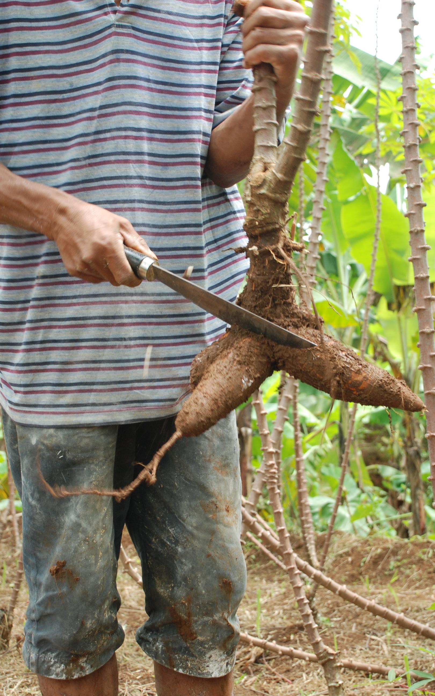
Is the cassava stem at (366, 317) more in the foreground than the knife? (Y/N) N.
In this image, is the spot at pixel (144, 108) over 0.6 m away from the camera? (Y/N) Y.
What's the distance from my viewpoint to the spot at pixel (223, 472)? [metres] 1.41 m.
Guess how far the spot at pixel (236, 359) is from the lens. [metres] 1.30 m.
